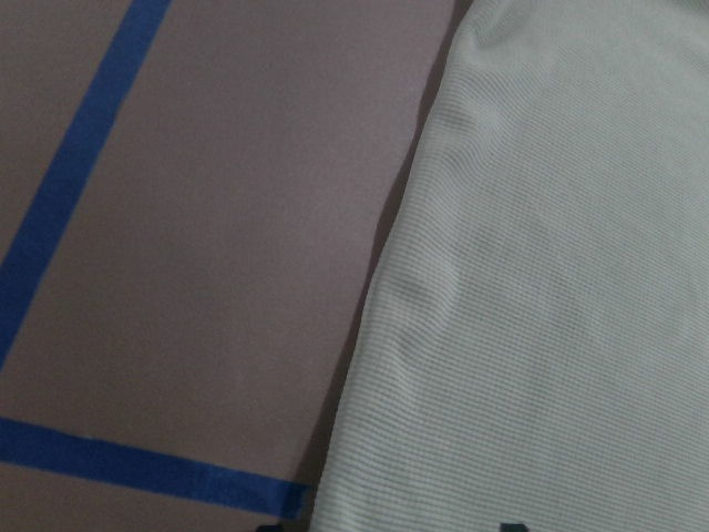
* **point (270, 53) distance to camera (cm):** 17
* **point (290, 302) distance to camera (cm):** 16
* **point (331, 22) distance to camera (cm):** 19
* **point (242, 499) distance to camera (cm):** 15
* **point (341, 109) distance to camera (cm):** 18
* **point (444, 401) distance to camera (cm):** 17
